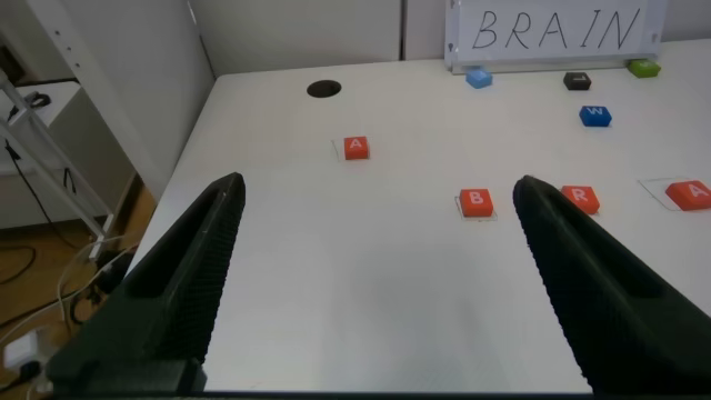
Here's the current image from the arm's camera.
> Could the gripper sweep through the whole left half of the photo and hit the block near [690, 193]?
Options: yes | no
no
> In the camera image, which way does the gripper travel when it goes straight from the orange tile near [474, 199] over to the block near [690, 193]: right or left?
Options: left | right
right
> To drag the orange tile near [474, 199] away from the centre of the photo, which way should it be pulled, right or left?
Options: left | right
right
